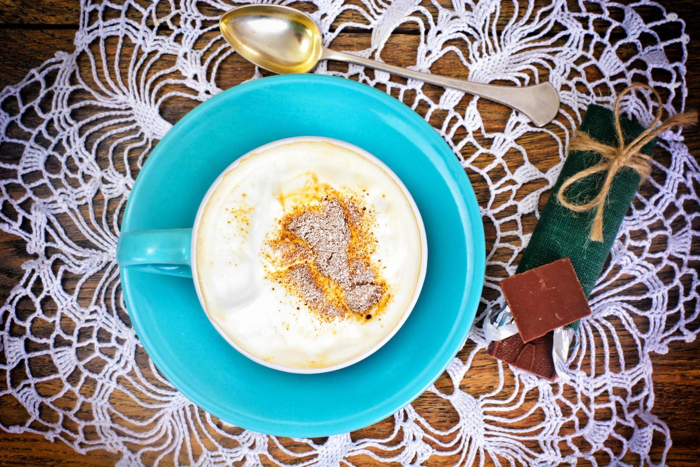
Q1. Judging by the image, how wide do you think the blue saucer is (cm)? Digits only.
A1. 14.9

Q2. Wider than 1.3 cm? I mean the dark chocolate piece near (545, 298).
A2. yes

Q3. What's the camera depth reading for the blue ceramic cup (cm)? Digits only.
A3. 23.4

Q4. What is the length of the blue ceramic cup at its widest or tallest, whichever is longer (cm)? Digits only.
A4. 11.7

